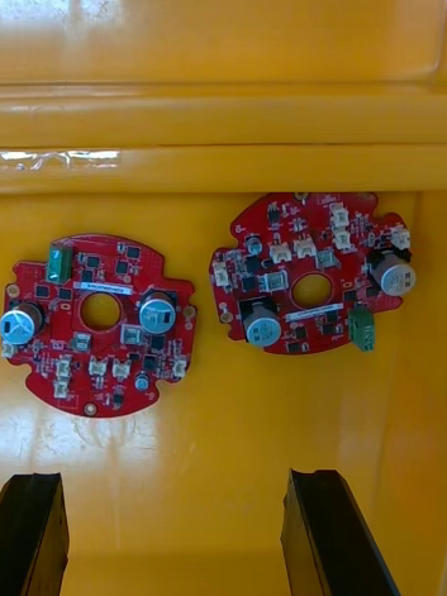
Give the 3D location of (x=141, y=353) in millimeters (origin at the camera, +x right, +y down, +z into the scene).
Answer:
(-40, 27, 241)

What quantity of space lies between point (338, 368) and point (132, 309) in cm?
11.1

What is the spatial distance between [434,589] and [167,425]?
142mm

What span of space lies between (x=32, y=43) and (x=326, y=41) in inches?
4.86

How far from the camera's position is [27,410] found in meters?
0.26

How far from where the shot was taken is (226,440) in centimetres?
27.8

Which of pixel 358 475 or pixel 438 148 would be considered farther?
pixel 358 475

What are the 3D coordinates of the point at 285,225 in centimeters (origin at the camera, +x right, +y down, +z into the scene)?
(2.7, -3.2, 22.0)

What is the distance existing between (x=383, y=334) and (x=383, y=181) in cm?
11.4

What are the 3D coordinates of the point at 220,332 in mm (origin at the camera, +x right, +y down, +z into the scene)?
(-2, 17, 251)

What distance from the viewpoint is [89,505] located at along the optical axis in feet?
0.95

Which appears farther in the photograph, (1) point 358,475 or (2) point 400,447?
(1) point 358,475

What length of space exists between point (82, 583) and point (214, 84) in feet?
0.98

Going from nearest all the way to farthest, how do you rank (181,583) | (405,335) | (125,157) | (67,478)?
(125,157) → (405,335) → (67,478) → (181,583)

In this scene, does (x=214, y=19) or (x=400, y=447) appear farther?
(x=400, y=447)

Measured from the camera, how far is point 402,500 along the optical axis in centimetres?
27.0

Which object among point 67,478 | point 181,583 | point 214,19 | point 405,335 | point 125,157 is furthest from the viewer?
point 181,583

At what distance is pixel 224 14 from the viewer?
19.6 cm

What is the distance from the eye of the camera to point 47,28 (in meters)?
0.19

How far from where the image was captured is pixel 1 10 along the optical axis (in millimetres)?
187

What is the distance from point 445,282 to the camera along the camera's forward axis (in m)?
0.22

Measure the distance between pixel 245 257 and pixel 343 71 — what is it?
9.0cm

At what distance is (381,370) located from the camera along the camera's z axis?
0.27 metres
